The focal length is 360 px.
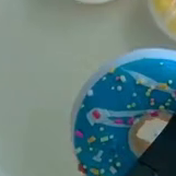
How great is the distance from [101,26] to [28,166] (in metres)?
0.084

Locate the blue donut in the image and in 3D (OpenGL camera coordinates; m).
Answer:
[136, 126], at (0.014, -0.011, -0.104)

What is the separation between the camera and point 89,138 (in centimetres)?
10.8

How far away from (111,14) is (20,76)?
60mm

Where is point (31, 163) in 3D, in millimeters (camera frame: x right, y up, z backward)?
(-28, -39, -198)

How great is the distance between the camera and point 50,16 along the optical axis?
0.680 feet

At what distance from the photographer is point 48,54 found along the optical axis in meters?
0.206

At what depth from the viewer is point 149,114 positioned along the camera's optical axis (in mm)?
103

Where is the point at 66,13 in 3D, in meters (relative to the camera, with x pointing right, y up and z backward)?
(-0.011, 0.042, -0.206)

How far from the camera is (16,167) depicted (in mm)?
197

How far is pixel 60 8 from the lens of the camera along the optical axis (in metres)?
0.207

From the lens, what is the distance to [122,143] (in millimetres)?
107

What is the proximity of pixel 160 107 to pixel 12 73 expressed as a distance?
12.2 centimetres

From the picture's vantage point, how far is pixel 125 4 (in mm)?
201

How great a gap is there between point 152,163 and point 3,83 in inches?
5.73

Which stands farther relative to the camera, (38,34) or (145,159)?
(38,34)

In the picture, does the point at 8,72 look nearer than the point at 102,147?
No
